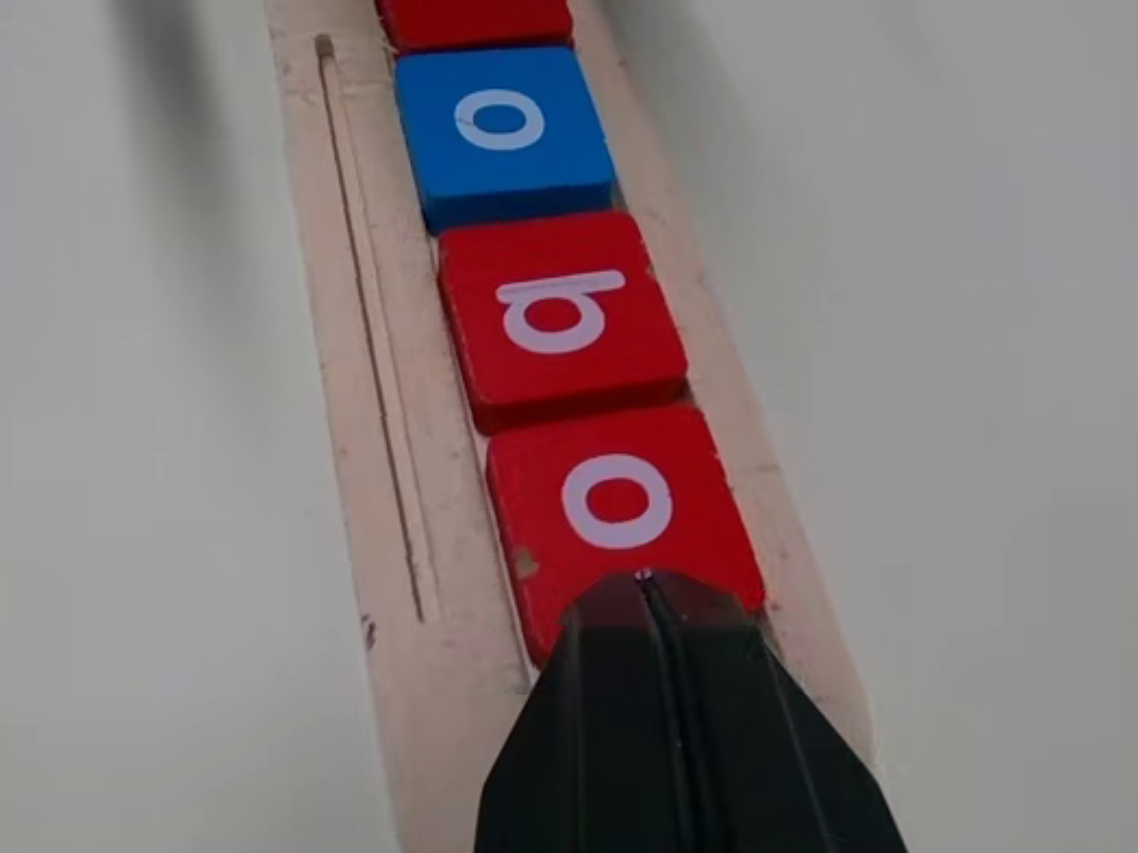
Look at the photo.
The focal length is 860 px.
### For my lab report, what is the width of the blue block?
3.2 centimetres.

